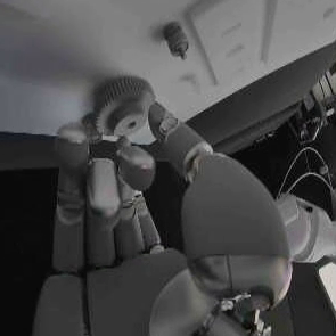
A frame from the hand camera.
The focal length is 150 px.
<question>Find the distance between the spot at (154, 49) and the camera. (Unit: centimetres) Number only.</question>
<answer>10.0</answer>
<question>how far away is the short peg seen at (175, 37) from the camera in this shot
(Unit: centimetres) Number only.</question>
<answer>8.4</answer>
<question>does the camera sit more than 30 cm from the small grey gear seen at (122, 109)</question>
<answer>No.</answer>
<question>What's the depth of the spot at (220, 81) in this frame (centimetres)? Number only.</question>
<answer>16.1</answer>
<question>distance from camera to the spot at (175, 110) (centimetres)? Number only.</question>
<answer>21.4</answer>
<question>distance camera the spot at (251, 150)
(Unit: centimetres) Number only.</question>
<answer>224.7</answer>
<question>From where the camera sits, does the spot at (251, 76) lie nearer than the spot at (212, 105)?</question>
<answer>Yes.</answer>
